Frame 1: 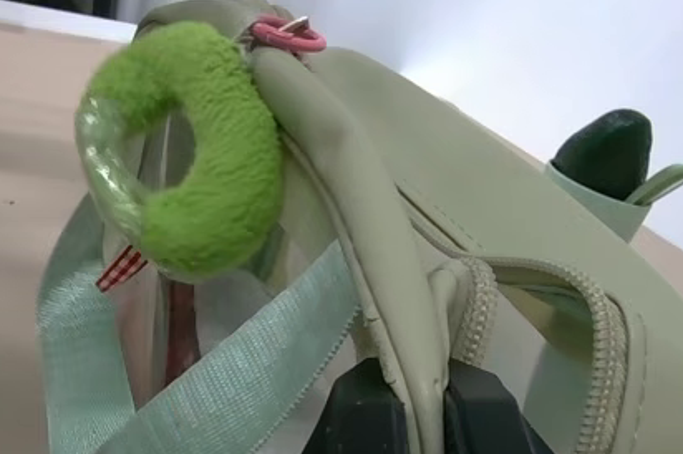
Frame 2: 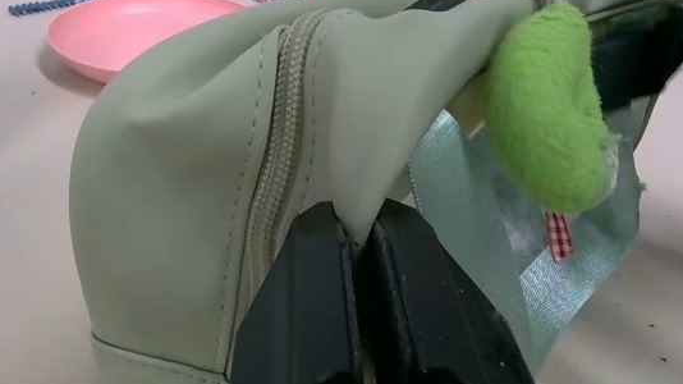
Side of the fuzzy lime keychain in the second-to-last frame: left.
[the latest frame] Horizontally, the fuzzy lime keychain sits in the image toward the right.
